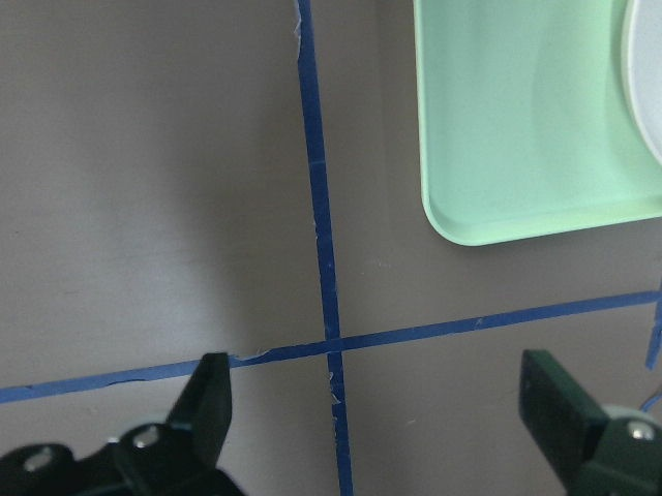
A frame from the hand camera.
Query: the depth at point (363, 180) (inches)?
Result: Looks like 11.0 in.
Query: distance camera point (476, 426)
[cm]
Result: Around 36.0 cm.
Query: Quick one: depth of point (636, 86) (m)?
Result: The camera is 0.268 m from point (636, 86).
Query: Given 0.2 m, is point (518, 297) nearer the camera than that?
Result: nope
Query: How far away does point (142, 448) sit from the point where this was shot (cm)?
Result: It's 9.5 cm away.
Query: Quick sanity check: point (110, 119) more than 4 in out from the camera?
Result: yep
